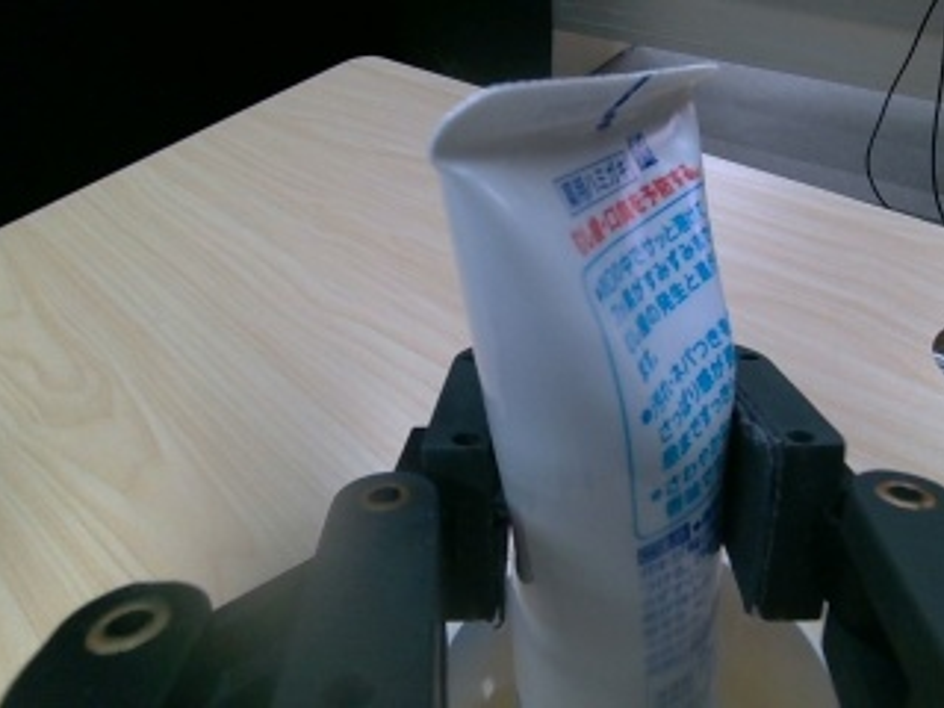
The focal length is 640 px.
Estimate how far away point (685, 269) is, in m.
0.076
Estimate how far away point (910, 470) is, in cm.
24.4
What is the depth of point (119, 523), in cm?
26.5
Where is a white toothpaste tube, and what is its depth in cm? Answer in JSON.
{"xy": [564, 154], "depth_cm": 6.7}
